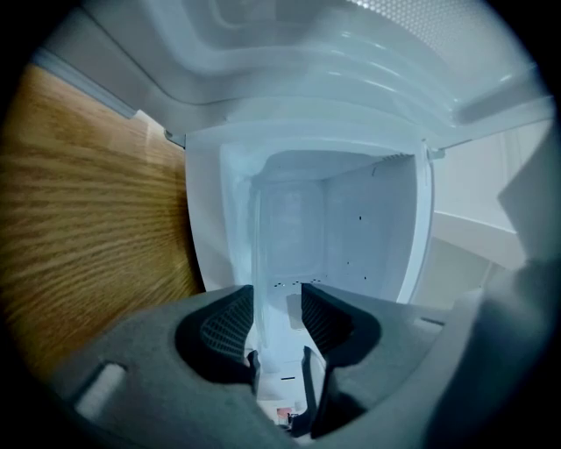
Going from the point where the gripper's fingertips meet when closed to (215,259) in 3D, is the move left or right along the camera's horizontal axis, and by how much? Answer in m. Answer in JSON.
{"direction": "left", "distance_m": 0.056}

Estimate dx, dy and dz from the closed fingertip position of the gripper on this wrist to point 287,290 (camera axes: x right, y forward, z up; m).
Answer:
(0.010, 0.219, -0.128)

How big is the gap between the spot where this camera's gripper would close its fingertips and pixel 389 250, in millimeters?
142

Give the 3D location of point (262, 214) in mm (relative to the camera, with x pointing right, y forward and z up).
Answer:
(-44, 329, 20)

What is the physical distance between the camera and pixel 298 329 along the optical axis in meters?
0.211

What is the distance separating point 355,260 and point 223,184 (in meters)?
0.271

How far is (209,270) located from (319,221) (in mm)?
305

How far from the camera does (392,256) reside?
0.138m

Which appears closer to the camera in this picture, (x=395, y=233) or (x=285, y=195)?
(x=395, y=233)

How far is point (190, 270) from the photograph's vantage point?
0.358 feet

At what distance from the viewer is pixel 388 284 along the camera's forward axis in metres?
0.139

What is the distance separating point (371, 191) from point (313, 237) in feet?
0.675

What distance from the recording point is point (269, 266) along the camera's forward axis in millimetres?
359

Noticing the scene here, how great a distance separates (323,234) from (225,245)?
0.310 m

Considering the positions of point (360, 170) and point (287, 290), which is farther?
point (287, 290)

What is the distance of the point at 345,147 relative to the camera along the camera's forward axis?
0.326 ft

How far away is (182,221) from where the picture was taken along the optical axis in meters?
0.104

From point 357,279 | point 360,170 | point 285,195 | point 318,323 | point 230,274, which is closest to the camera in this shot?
point 318,323

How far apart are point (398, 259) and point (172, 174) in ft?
0.818

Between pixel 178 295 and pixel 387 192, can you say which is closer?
pixel 178 295

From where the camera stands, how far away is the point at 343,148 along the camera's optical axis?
0.336 ft

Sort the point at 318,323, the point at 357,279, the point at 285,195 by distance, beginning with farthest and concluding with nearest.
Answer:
the point at 285,195
the point at 357,279
the point at 318,323

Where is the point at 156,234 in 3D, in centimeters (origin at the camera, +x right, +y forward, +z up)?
(-8.7, 7.3, -0.8)

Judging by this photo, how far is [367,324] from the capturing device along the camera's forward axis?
0.131ft

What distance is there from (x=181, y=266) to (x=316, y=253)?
1.086ft

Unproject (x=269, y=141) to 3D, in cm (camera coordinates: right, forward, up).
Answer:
(-0.8, 8.7, 5.9)

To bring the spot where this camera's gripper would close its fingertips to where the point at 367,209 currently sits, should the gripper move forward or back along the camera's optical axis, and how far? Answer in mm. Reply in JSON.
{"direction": "forward", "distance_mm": 82}
